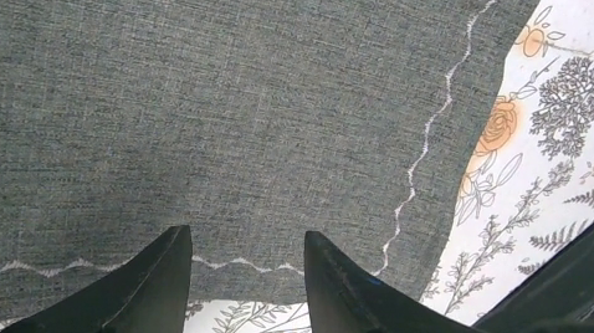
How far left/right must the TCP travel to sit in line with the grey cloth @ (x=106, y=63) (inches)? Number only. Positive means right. -1.9
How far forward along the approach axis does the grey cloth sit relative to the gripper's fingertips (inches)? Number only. 2.2
